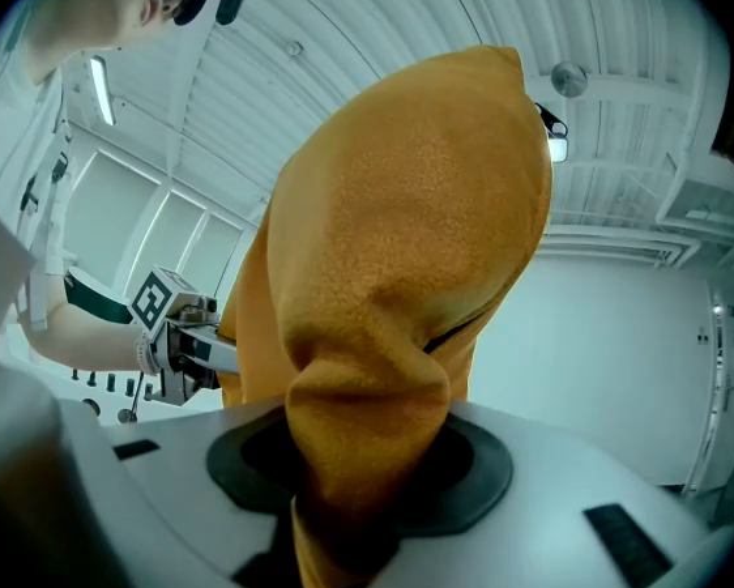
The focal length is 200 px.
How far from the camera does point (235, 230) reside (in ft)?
11.248

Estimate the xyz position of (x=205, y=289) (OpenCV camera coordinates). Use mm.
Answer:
(-2982, -93, 3030)

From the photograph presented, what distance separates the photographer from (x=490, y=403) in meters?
1.608

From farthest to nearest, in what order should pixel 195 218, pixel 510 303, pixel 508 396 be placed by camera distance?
pixel 195 218 > pixel 510 303 > pixel 508 396

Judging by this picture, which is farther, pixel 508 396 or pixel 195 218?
pixel 195 218

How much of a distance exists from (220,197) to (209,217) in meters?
0.429

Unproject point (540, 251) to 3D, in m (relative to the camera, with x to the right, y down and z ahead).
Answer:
(1.842, -0.455, 1.695)

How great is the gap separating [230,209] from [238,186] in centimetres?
65.9

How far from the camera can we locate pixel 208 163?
218.1 centimetres

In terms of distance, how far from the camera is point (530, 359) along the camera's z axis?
153.9cm

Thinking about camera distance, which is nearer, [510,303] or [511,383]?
[511,383]

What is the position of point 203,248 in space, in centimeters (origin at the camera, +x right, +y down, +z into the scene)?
(-303.9, -85.1, 297.5)

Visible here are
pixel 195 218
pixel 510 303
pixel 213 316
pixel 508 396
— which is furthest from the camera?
pixel 195 218

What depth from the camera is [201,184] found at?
2587 mm

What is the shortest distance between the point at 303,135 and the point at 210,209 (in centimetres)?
263.3

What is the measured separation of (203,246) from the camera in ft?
9.756

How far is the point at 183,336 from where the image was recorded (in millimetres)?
151

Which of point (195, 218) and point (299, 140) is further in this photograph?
point (195, 218)

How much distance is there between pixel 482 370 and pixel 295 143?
10.196 ft

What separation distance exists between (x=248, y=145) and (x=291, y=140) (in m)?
0.675

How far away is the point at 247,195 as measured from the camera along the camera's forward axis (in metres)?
2.870

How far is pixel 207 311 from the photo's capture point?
8.07 inches

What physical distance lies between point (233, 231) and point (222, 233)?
8.41 inches
